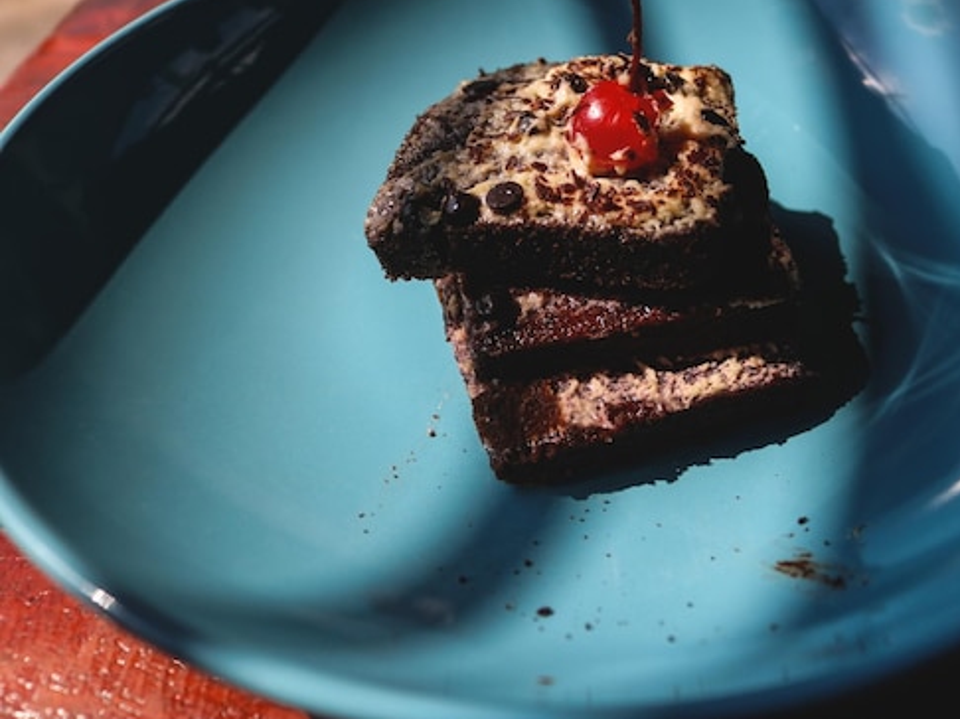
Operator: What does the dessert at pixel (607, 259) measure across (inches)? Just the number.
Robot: 3.6
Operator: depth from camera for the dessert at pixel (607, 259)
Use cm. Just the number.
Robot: 35.9
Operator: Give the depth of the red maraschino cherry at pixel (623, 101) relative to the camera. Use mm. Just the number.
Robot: 354
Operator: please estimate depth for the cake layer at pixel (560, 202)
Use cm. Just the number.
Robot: 35.6
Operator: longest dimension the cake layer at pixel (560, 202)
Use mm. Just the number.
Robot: 89
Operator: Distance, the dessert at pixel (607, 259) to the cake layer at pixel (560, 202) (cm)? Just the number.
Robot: 1.7
